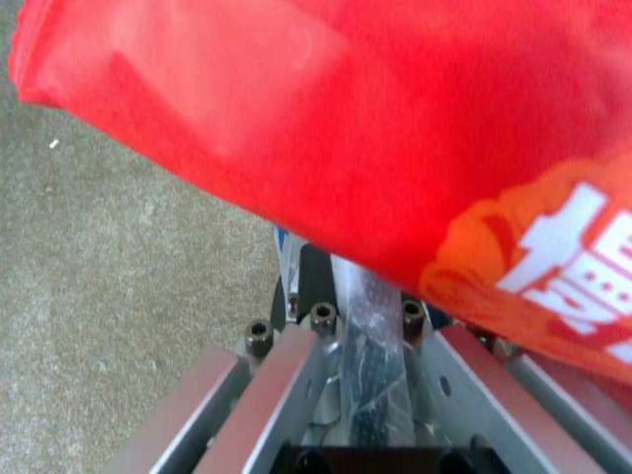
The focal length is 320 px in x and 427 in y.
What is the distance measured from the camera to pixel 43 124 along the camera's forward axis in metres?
0.435

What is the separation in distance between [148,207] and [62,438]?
0.723 feet

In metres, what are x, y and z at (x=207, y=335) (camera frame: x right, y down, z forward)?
(-0.134, 0.091, 0.402)

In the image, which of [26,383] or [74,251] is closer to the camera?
[26,383]

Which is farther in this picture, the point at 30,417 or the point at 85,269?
the point at 85,269

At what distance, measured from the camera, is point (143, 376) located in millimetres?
378

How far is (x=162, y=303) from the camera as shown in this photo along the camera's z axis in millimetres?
403

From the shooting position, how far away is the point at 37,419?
1.146 ft

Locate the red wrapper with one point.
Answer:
(329,118)

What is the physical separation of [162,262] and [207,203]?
83 mm

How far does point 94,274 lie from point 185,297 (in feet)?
0.373

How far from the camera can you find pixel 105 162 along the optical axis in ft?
1.433

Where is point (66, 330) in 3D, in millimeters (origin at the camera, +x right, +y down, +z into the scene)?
(-294, 81, 376)

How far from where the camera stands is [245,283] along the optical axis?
427mm

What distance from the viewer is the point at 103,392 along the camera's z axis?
0.367 m

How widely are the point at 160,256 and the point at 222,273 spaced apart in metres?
0.082

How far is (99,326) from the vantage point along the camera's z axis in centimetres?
38.4
